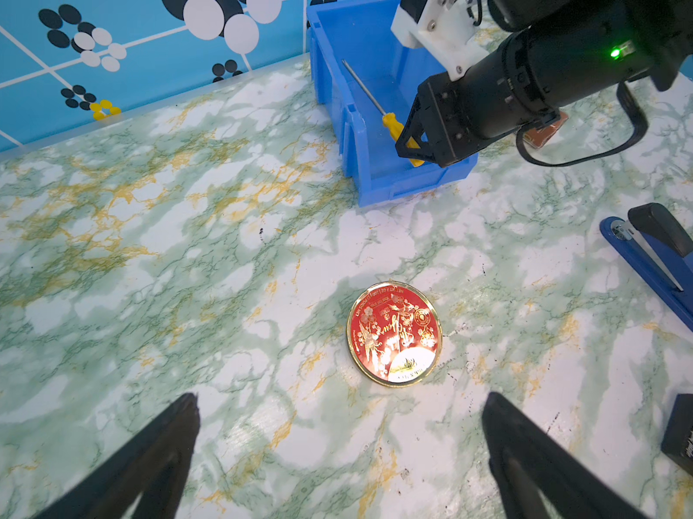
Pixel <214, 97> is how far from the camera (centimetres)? 44.1 centimetres.
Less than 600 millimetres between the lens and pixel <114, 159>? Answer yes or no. yes
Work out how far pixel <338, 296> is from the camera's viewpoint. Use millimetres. 354 millimetres from the camera.
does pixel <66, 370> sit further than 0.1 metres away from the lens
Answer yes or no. yes
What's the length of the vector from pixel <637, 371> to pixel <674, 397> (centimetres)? Estimated: 4.1 centimetres.
